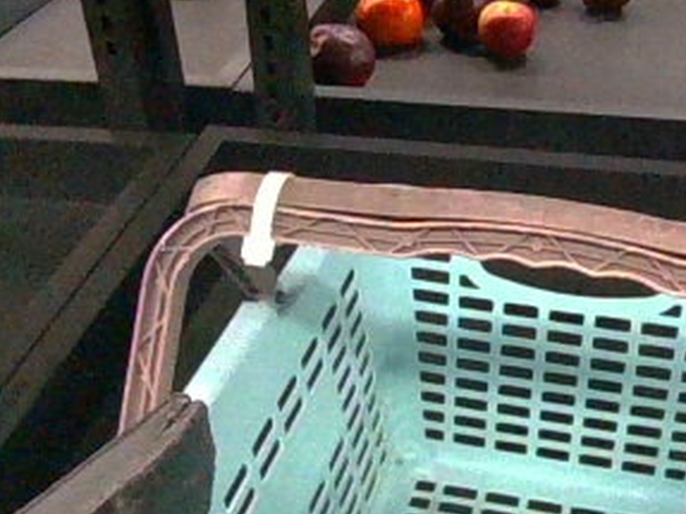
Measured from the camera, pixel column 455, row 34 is one hundred twenty-eight centimetres away.
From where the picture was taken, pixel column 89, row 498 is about nine centimetres away.
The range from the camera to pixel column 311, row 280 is fifty centimetres.
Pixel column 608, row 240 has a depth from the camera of thirty centimetres.
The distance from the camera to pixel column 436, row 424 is sixty-two centimetres.
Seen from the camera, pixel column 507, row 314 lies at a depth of fifty-six centimetres.
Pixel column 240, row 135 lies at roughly ninety-one centimetres from the camera.
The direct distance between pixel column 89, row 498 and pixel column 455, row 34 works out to one hundred twenty-five centimetres.
